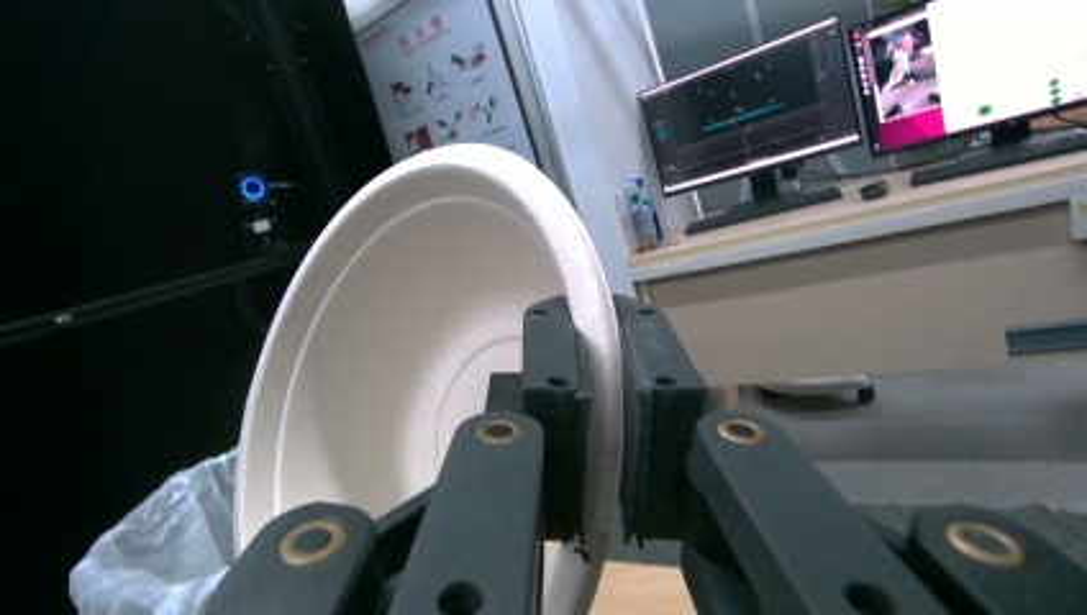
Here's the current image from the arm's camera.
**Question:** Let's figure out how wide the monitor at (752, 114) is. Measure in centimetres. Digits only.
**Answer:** 35.9

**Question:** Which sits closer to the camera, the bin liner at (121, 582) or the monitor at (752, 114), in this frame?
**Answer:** bin liner

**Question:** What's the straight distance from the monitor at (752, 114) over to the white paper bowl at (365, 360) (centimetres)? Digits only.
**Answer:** 173.0

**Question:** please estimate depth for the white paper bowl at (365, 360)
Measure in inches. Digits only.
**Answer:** 8.0

